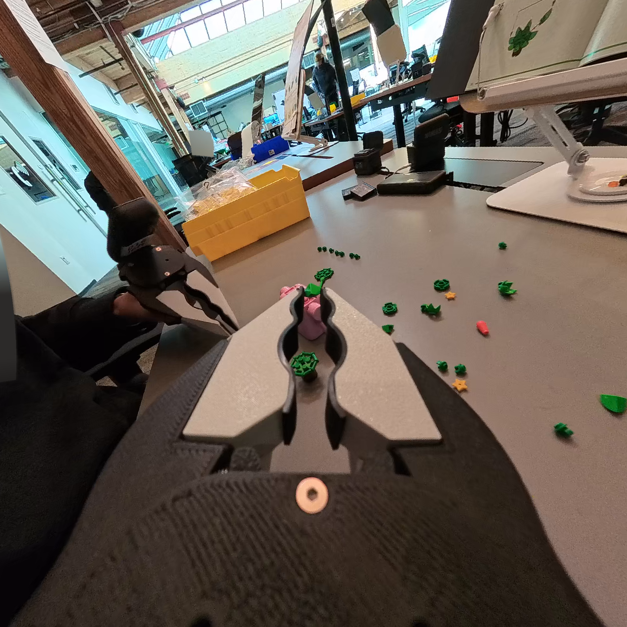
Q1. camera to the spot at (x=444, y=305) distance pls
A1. 27.0 centimeters

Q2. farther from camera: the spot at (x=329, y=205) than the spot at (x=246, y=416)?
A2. yes

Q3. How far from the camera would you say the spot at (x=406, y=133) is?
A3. 410.8 centimeters

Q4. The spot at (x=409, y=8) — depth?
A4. 475.2 centimeters

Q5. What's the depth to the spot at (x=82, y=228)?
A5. 411.9 centimeters

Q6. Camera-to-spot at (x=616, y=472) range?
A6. 13.9 centimeters

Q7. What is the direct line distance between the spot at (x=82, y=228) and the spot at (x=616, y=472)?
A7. 566.8 centimeters

